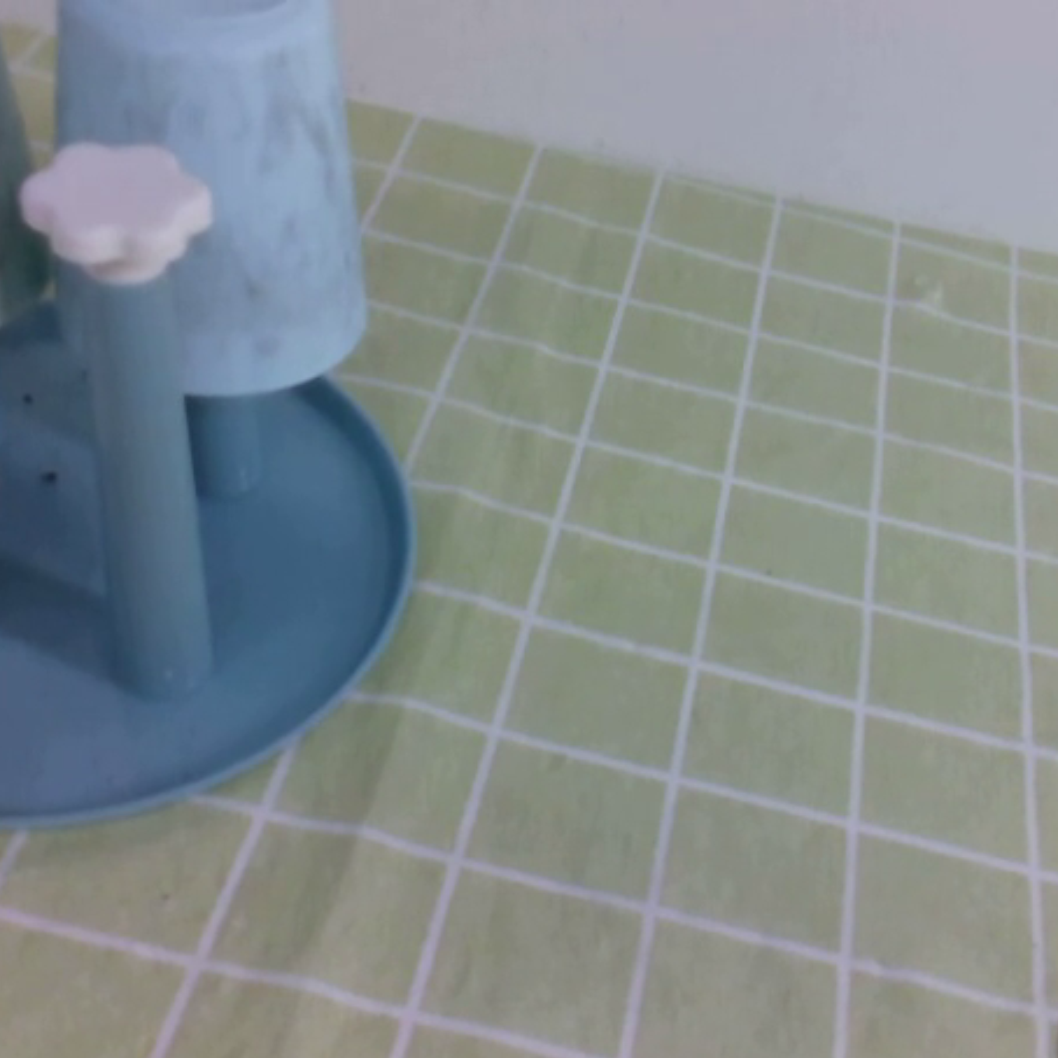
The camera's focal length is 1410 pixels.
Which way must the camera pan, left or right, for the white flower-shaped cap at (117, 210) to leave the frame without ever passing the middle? right
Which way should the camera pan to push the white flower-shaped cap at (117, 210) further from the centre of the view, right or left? right
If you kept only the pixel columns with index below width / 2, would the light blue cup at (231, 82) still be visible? yes
